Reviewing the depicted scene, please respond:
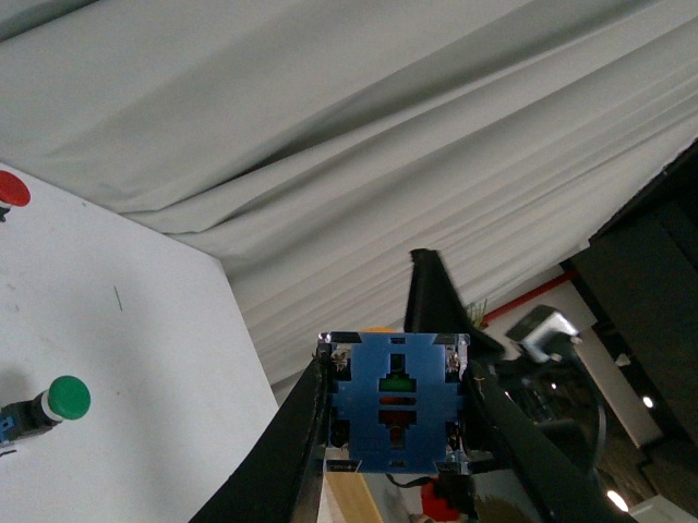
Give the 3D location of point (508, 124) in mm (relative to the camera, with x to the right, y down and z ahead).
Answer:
(325, -291, 881)

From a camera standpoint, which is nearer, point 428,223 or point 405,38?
point 405,38

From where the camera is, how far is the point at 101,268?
0.598 metres

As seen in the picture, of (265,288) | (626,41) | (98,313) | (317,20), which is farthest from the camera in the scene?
(265,288)

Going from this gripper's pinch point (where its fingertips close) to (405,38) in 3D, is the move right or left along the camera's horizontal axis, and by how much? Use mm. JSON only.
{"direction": "right", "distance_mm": 63}

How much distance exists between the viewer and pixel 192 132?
1.865 ft

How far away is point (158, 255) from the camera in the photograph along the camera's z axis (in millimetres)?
769

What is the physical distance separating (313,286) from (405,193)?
14.74 inches

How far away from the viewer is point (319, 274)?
44.31 inches

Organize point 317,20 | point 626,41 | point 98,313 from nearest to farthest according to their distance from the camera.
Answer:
point 317,20 → point 98,313 → point 626,41

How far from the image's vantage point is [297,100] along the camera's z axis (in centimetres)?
58.9

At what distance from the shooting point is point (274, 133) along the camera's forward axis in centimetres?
63.3

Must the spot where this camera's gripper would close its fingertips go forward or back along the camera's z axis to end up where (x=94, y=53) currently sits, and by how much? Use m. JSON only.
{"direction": "forward", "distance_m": 0.312}

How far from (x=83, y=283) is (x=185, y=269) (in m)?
0.300

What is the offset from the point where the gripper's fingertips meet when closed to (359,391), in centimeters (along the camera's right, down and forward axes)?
(-0.7, 0.5, -0.8)

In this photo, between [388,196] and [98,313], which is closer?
[98,313]

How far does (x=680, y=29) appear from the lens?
810 mm

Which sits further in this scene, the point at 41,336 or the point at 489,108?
the point at 489,108

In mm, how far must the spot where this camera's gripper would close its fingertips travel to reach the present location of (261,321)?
1174

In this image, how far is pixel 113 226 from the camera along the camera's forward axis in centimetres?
67.9

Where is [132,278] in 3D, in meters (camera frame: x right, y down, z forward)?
(-0.329, 0.016, 0.656)

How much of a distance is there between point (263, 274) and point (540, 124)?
70.5 cm

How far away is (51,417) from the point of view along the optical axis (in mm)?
343

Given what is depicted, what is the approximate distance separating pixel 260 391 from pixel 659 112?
1.215 metres

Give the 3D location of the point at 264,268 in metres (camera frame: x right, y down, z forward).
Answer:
(-0.207, 0.002, 1.067)

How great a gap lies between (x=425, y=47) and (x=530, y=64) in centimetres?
22.1

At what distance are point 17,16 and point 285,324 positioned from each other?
103.0 centimetres
